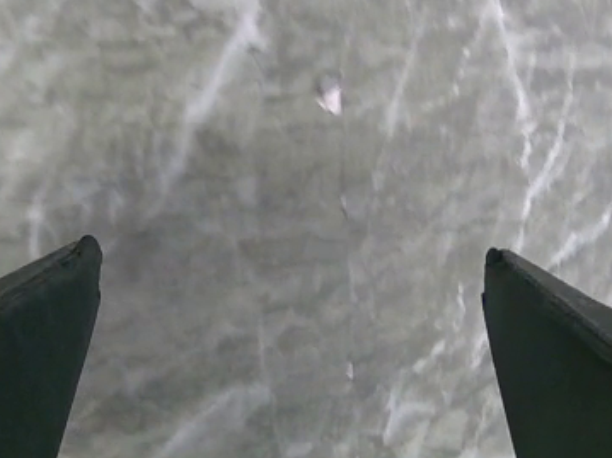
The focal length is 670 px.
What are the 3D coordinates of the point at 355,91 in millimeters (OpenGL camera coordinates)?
(19, 53, -254)

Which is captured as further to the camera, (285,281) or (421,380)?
(421,380)

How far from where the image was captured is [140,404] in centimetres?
23.0

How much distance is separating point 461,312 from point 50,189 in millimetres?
169

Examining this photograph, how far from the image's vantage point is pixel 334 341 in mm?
259

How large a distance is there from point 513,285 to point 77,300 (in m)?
0.087

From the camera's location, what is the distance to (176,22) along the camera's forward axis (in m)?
0.224

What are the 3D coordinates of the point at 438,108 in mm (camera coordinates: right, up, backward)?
(54, 50, -270)

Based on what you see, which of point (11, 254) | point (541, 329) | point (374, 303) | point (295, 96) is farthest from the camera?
point (374, 303)

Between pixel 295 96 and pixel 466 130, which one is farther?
pixel 466 130

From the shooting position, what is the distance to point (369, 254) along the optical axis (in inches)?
10.32

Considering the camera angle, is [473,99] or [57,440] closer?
[57,440]

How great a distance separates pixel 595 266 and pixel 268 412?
0.557 feet

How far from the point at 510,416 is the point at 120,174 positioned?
0.146 meters

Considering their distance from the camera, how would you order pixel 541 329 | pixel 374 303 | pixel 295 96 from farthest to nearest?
pixel 374 303, pixel 295 96, pixel 541 329

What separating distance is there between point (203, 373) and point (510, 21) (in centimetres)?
19.3

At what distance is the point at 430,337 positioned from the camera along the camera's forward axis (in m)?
0.277

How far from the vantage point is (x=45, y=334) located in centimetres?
12.3

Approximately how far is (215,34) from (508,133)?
13.5 cm

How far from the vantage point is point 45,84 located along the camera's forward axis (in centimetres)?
20.9

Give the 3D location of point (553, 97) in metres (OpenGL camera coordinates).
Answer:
(0.111, 0.059, -0.295)

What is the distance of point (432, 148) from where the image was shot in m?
0.270

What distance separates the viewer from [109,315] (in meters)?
0.224
